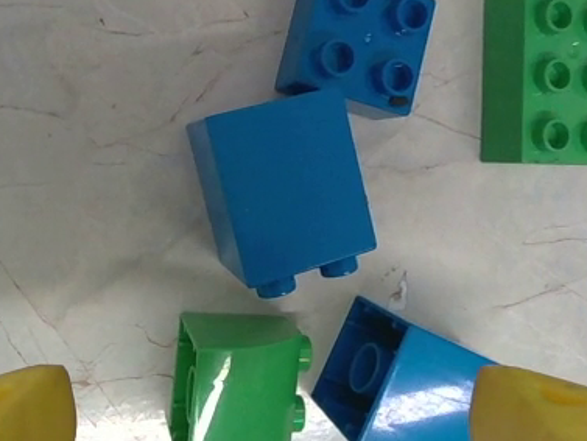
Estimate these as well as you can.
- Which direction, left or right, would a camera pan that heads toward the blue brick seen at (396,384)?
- Right.
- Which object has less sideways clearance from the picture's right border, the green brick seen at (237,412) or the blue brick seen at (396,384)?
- The blue brick.
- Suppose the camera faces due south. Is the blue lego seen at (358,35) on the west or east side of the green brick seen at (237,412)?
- West.
